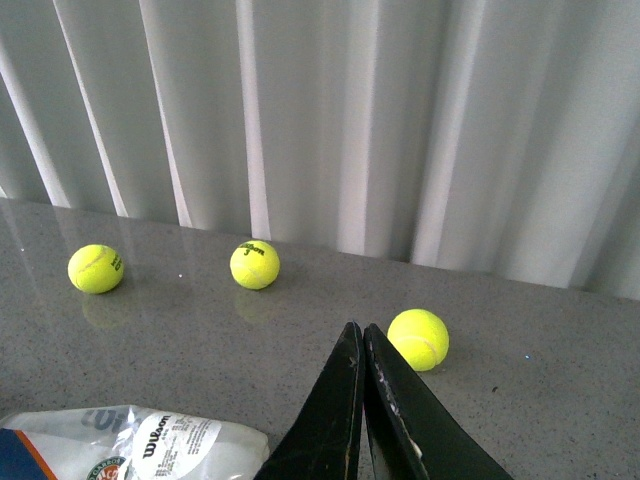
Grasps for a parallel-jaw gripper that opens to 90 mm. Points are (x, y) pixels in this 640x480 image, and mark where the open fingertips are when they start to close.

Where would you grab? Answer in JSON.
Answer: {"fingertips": [[227, 273], [284, 262]]}

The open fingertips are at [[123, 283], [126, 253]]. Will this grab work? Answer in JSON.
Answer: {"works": false, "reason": "slips"}

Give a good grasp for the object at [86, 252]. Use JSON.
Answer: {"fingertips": [[64, 281], [128, 262]]}

